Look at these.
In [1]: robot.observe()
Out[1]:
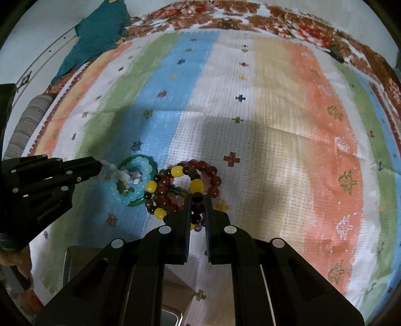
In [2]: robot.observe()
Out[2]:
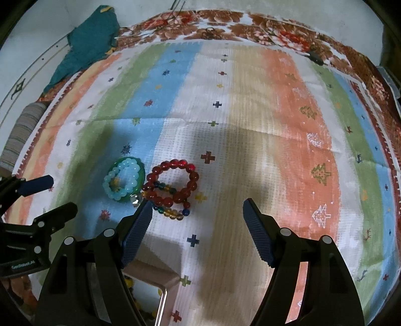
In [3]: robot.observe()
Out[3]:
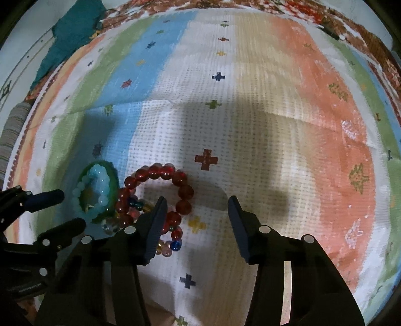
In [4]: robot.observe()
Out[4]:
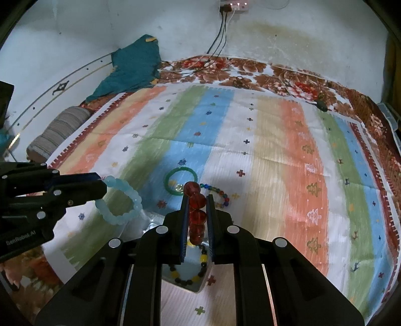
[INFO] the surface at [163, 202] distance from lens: 0.311 meters
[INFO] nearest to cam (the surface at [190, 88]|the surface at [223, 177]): The surface at [223, 177]
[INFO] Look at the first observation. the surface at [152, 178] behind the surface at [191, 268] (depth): 0.042 meters
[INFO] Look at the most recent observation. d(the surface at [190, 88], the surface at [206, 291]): 0.735 meters
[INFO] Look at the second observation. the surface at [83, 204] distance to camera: 0.203 meters
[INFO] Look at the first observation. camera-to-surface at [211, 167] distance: 0.184 meters
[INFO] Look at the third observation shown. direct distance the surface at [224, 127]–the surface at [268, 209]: 0.085 meters
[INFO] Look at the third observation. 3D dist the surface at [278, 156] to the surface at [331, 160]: 0.070 meters
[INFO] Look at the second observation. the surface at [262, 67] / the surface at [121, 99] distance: 0.363 meters
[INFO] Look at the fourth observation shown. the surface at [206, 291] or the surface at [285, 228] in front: The surface at [206, 291]
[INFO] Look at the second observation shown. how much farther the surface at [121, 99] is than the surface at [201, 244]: 0.138 meters
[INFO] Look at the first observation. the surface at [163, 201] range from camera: 0.170 meters
